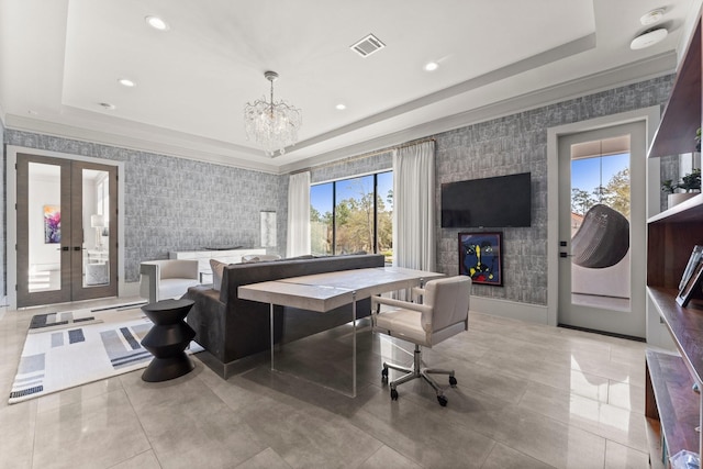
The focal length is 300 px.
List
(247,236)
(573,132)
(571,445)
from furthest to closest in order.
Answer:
(247,236) > (573,132) > (571,445)

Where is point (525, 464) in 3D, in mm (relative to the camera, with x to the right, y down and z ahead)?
(894, 1179, 1543)

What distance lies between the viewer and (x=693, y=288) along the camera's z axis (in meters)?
1.12

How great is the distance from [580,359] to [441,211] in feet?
8.41

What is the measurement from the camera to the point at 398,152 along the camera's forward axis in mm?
5258

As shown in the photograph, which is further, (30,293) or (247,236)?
(247,236)

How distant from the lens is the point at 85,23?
2.68 meters

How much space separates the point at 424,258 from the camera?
4.84 meters

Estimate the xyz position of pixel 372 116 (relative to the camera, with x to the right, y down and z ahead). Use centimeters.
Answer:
(35, -190, 485)

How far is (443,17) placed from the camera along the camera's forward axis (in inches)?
103

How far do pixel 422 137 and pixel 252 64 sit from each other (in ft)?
9.30

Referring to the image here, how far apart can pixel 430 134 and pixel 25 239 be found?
254 inches

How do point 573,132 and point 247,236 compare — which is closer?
point 573,132

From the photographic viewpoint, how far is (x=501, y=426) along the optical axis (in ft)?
6.01

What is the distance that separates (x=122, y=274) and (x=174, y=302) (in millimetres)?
3694

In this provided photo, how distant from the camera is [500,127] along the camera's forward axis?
4.12 metres

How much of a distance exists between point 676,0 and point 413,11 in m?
1.94

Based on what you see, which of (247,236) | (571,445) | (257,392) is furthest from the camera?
(247,236)

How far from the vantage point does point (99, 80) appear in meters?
3.65

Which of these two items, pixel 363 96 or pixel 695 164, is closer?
pixel 695 164

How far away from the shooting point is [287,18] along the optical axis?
2631 mm

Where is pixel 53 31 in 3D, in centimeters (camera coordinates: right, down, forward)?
(-261, -178, 263)

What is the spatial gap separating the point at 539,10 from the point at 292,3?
2067 mm
